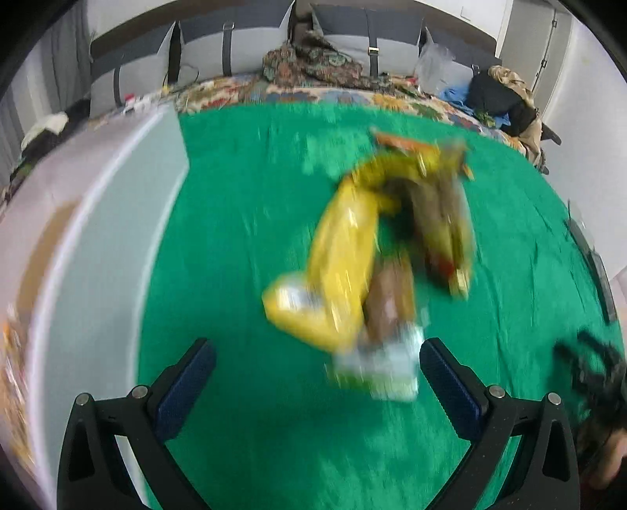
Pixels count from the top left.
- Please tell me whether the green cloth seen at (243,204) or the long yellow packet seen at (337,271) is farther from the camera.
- The green cloth.
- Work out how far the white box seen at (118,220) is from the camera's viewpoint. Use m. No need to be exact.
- 0.13 meters.
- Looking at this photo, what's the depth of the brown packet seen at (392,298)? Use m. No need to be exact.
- 0.17 meters.
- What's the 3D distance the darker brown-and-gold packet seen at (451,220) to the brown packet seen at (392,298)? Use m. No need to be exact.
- 0.08 meters.
